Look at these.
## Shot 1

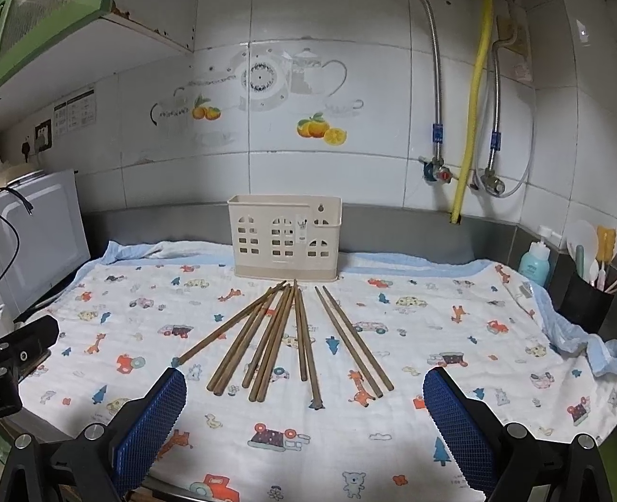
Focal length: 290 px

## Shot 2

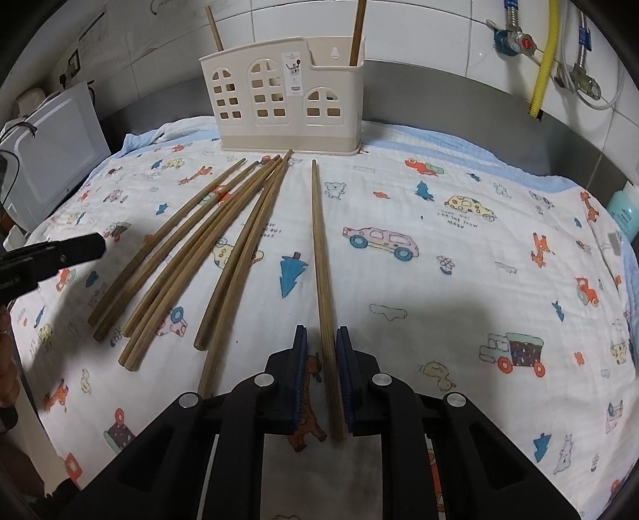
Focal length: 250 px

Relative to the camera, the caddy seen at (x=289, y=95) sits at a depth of 0.214 metres.
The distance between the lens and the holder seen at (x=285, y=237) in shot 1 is 0.498 metres.
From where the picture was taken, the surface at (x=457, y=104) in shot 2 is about 0.251 metres away.
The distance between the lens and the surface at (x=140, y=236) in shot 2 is 0.194 metres.
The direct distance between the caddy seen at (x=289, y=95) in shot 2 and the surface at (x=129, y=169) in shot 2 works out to 0.329 metres.
